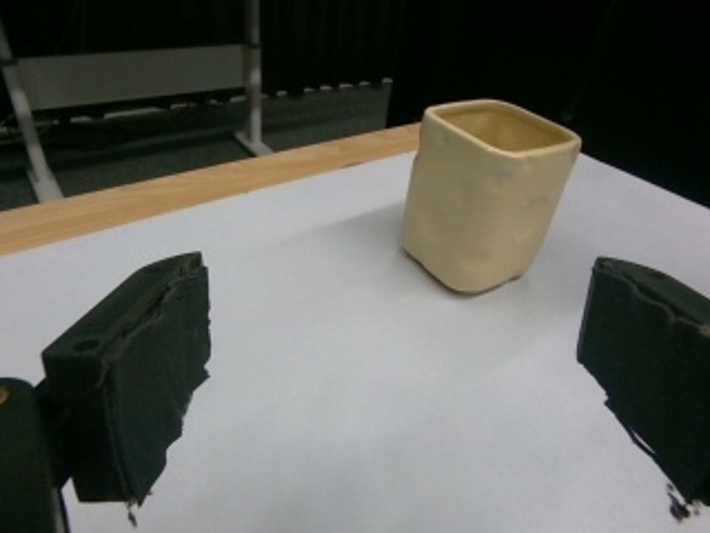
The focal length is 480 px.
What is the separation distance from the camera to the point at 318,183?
0.45m

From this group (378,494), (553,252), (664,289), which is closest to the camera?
(664,289)

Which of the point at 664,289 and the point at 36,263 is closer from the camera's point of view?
the point at 664,289

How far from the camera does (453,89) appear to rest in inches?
54.71

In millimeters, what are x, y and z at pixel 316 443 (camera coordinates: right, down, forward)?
(-19, 87, 237)

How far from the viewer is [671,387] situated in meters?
0.08

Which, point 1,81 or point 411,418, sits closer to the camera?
point 411,418

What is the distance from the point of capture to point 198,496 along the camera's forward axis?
210 mm

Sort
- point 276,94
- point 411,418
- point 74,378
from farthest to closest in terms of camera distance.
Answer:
1. point 276,94
2. point 411,418
3. point 74,378

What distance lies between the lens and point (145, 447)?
0.07 meters

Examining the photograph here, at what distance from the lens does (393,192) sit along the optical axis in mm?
456

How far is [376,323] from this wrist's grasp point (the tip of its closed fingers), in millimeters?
200

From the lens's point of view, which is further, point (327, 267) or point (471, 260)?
point (327, 267)

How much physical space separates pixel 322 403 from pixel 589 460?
0.14m

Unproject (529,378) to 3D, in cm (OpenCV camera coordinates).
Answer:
(10.4, 6.7, 28.8)

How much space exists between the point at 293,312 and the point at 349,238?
0.317 feet

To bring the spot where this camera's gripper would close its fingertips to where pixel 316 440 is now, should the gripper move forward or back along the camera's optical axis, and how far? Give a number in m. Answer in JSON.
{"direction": "forward", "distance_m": 0.125}

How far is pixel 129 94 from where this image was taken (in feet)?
5.12

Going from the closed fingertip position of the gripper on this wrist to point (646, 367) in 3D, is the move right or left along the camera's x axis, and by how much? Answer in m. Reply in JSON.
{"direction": "right", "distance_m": 0.041}

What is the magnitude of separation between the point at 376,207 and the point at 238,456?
0.848 ft

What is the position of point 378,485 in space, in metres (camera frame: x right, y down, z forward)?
(0.011, 0.102, 0.224)

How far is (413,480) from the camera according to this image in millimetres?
228

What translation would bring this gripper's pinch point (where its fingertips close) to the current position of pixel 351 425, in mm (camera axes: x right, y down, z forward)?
(-10, 74, 135)

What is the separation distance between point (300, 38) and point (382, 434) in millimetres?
2355

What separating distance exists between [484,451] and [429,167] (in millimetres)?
176

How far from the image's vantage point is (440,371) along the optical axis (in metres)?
0.28

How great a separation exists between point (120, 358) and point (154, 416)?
1.4 cm
